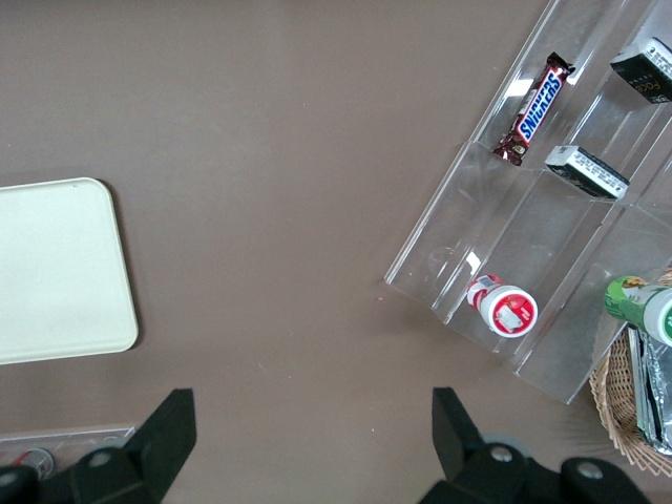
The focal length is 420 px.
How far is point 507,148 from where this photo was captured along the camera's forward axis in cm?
51.5

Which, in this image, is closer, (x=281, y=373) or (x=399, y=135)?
(x=399, y=135)

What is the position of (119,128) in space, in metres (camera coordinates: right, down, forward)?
(-0.314, -0.169, 0.589)

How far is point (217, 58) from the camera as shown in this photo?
1.881ft

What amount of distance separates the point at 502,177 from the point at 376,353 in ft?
1.02

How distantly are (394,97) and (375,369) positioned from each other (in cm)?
39.8

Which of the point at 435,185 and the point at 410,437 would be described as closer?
the point at 435,185

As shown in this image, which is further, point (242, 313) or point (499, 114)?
point (242, 313)

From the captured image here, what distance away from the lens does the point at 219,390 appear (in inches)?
25.24

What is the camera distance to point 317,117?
0.58 m

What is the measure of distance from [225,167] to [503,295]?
1.338ft

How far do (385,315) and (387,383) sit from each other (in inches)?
4.24

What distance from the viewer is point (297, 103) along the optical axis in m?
0.58

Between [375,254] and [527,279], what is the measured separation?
22.1cm

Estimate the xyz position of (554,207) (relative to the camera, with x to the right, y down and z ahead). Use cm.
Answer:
(29.9, -5.8, 58.8)

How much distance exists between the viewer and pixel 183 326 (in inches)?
24.77

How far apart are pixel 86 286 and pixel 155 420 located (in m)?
0.60

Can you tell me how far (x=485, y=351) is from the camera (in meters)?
0.63

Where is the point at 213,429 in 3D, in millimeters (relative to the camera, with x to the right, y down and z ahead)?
(-199, 280, 648)

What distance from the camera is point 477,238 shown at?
0.59m

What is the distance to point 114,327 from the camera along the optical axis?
2.064ft
